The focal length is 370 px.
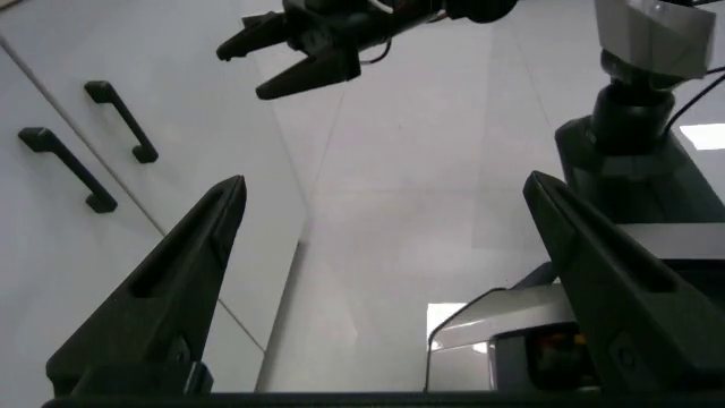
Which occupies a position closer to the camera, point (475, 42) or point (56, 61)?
point (56, 61)

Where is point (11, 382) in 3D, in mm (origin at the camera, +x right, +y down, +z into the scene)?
(-302, 150, 313)

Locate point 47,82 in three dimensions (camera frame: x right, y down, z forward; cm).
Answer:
(-31.0, -12.2, 35.6)

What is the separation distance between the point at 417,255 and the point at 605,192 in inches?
21.45

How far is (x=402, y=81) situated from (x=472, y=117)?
1.244 ft

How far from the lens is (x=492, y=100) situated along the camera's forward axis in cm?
133.0

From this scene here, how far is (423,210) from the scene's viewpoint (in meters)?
1.065

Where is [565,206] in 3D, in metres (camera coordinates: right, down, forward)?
(0.060, 0.000, 0.109)

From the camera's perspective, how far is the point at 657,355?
0.073m

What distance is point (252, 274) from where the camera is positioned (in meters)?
0.717

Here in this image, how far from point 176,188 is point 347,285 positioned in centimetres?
53.8

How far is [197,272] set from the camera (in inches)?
3.58

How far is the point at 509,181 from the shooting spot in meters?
1.074

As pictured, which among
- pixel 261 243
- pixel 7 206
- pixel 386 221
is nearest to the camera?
pixel 7 206

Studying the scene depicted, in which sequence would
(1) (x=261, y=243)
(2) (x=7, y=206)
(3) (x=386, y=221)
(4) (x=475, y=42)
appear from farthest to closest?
1. (4) (x=475, y=42)
2. (3) (x=386, y=221)
3. (1) (x=261, y=243)
4. (2) (x=7, y=206)

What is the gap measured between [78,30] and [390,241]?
78.3 centimetres

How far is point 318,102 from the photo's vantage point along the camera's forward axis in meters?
1.530

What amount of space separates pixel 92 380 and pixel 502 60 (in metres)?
1.661

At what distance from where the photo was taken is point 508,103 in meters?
1.297

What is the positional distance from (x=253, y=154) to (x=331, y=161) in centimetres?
54.4

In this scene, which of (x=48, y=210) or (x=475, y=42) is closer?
(x=48, y=210)

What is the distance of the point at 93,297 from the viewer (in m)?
0.391

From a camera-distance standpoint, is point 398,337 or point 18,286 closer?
point 18,286
